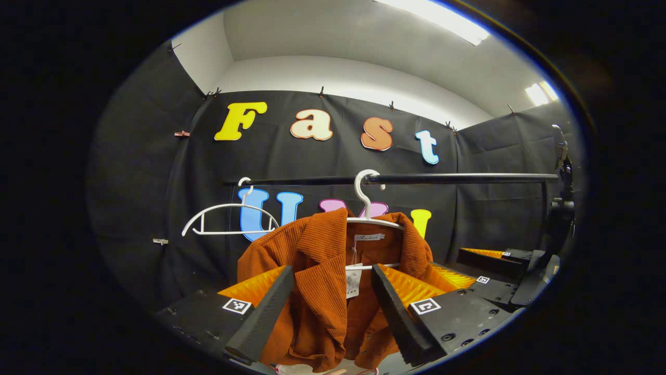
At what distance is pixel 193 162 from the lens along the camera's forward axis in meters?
0.728

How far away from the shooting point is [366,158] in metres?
0.890

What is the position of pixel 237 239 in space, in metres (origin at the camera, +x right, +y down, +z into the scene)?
(-0.489, 0.283, 0.713)

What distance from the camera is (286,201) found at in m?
0.789

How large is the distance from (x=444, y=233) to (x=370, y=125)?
92.0 centimetres

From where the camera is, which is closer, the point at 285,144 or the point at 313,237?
the point at 313,237

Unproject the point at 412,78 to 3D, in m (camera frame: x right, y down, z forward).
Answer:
(1.039, -1.671, 1.507)

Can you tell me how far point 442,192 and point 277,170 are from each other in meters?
1.000

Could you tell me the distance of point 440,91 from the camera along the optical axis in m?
1.453

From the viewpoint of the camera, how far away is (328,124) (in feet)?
2.946

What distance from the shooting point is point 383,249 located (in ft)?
1.000

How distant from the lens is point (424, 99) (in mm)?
1464

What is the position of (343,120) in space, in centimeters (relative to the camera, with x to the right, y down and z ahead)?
(6.5, -48.7, 92.4)

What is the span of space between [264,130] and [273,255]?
84.1 centimetres

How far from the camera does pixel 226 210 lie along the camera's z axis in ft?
2.413

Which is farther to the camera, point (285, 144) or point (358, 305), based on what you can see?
point (285, 144)

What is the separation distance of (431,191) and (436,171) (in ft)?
0.541

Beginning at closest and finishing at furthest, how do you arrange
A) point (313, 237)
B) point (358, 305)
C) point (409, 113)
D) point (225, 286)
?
1. point (313, 237)
2. point (358, 305)
3. point (225, 286)
4. point (409, 113)

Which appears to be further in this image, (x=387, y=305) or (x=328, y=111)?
(x=328, y=111)

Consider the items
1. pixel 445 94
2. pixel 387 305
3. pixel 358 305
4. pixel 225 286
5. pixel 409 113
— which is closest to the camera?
pixel 387 305

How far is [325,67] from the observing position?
1427mm

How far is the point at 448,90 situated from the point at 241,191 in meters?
2.632

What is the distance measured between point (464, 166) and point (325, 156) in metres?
0.893
